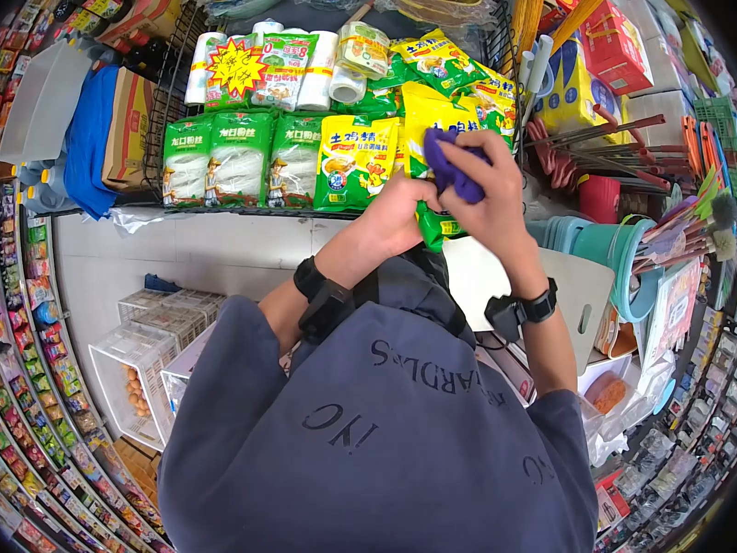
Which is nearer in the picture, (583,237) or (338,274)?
(338,274)

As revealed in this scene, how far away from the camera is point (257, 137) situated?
48.0 centimetres

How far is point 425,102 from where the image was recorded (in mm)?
257

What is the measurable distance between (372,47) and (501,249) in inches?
19.66

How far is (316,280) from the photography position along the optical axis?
321mm

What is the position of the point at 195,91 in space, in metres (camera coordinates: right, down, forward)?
(-0.397, -0.435, 0.462)

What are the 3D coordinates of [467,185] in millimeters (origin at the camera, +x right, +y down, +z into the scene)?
(98, -88, 256)

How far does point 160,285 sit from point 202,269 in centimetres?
30.0

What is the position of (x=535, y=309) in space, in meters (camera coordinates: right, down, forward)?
(0.204, 0.040, 0.299)

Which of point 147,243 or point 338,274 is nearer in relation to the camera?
point 338,274

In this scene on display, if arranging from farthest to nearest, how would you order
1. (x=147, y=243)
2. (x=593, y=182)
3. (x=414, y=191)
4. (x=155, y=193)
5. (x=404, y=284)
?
(x=147, y=243) > (x=593, y=182) > (x=155, y=193) > (x=404, y=284) > (x=414, y=191)

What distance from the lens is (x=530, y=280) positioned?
0.286 meters

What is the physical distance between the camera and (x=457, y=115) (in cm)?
27.2

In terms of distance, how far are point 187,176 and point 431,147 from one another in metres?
0.502

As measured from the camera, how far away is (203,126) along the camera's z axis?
46.0 cm

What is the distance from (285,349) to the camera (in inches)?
14.22

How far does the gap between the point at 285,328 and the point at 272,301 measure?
0.124 feet

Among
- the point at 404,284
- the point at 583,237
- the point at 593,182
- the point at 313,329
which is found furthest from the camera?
the point at 593,182

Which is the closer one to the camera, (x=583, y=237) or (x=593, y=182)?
(x=583, y=237)

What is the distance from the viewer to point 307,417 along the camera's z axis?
198mm

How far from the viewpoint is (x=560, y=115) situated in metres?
0.834

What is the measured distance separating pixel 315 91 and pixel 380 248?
42.0cm

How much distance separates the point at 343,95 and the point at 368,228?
0.395m
